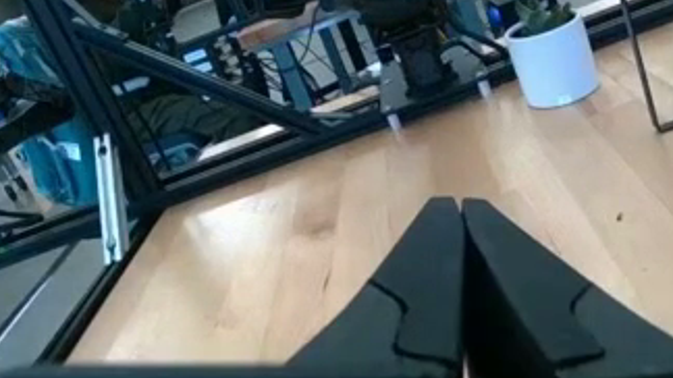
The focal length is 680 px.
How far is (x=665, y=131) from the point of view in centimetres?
49.7

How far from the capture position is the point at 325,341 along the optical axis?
65 mm

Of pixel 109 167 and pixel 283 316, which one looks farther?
pixel 109 167

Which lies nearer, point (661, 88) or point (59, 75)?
point (661, 88)

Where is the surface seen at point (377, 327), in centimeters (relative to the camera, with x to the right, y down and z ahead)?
(0.4, 1.3, 6.7)

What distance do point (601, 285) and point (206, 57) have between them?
1.883 m

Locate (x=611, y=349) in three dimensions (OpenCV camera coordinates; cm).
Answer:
(2.5, 1.4, 6.0)

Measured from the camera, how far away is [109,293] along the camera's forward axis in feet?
2.214

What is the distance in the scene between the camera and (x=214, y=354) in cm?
49.4

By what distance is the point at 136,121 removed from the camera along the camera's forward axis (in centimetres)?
83.3

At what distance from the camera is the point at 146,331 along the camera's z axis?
570 mm

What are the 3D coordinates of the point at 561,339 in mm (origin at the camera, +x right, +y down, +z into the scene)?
(21, 14, 63)

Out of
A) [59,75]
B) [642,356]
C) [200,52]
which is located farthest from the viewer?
[200,52]

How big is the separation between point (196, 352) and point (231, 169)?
0.334 m

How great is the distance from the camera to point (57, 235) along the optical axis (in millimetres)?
855

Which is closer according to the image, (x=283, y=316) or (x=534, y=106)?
(x=283, y=316)

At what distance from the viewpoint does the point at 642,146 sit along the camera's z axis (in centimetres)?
49.2

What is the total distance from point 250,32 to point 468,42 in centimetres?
133.5

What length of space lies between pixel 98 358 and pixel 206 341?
10.6cm

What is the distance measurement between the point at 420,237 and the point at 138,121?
79.6cm

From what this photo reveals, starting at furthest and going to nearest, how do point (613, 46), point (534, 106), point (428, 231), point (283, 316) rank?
point (613, 46) → point (534, 106) → point (283, 316) → point (428, 231)

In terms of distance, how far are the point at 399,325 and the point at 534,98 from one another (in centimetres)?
60.4

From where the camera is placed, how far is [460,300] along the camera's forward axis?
0.239 ft
